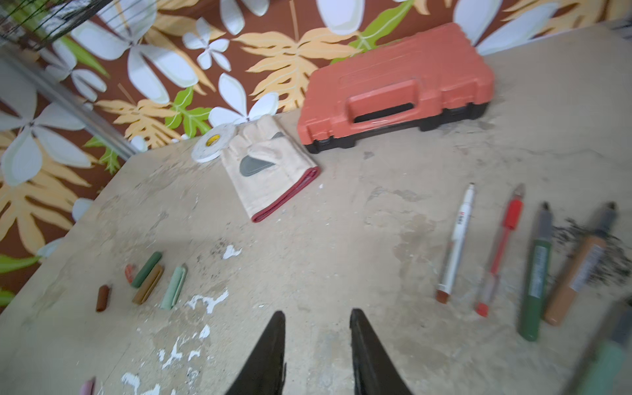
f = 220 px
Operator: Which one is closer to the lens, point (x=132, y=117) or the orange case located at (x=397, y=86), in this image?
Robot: For point (x=132, y=117) versus the orange case located at (x=397, y=86), closer to the camera is the orange case located at (x=397, y=86).
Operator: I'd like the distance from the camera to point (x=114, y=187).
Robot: Along the camera's viewing axis, point (x=114, y=187) is 62.8 cm out.
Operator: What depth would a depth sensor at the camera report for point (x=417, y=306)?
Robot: The distance between the lens and point (x=417, y=306) is 20.8 cm.
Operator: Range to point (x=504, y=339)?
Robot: The range from the camera to point (x=504, y=339) is 17.5 cm.
